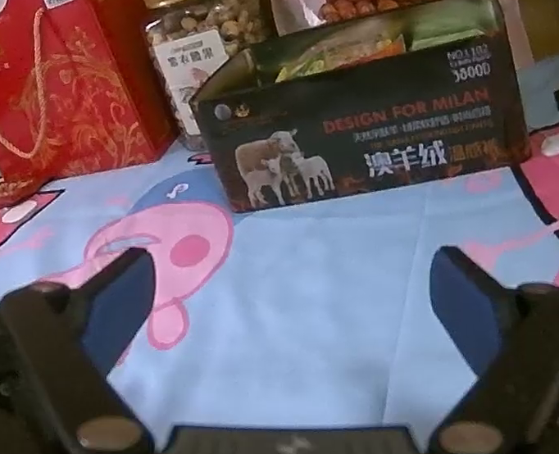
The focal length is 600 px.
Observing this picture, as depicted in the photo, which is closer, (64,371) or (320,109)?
(64,371)

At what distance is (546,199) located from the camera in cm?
31.2

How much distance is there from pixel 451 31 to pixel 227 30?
0.180m

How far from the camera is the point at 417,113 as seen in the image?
0.349 meters

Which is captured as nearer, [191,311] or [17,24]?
[191,311]

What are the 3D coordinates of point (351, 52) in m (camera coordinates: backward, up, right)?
(-0.462, 0.135, 0.056)

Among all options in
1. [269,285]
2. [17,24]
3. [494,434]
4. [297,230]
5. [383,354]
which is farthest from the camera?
[17,24]

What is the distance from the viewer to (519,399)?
67 mm

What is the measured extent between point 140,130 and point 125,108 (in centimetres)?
2.5

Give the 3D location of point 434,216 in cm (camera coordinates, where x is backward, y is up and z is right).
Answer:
(-33.8, 0.4, 8.7)

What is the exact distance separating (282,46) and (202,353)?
0.890 feet

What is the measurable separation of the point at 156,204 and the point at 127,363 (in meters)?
0.181

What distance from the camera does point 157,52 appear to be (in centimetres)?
49.7

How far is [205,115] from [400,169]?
12.8 cm

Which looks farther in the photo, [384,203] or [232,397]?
[384,203]

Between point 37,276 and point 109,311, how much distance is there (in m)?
0.355

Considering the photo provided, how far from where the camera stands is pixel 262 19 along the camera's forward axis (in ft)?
1.799

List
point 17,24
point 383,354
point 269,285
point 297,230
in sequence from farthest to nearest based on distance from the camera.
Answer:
point 17,24
point 297,230
point 269,285
point 383,354

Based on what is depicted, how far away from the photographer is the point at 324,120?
36.6cm

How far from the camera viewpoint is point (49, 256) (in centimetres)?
45.3

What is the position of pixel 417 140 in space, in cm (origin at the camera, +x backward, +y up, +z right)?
(-35.8, 5.1, 8.3)

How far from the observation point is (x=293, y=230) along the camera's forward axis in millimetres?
379

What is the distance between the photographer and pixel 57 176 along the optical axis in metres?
0.601
